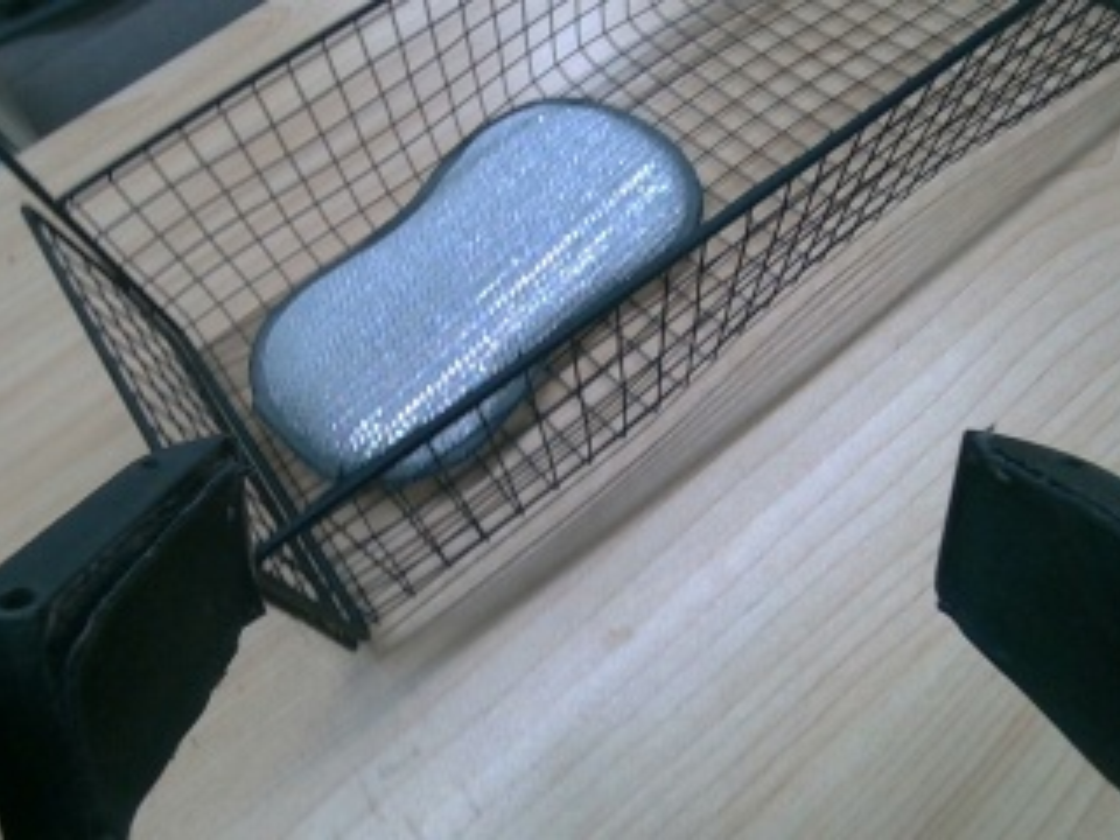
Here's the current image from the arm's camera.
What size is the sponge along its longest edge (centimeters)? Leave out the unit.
17
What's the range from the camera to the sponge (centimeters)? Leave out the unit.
25
